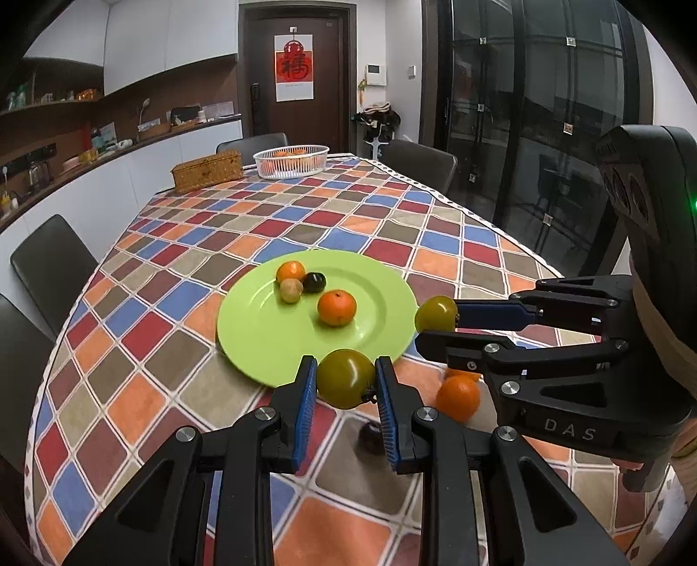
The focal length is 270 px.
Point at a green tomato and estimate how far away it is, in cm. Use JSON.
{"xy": [344, 372], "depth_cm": 11.2}
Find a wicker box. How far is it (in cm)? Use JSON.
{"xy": [221, 167], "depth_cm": 76.6}
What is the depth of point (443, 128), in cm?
156.9
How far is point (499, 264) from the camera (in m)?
0.392
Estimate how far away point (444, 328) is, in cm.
14.0
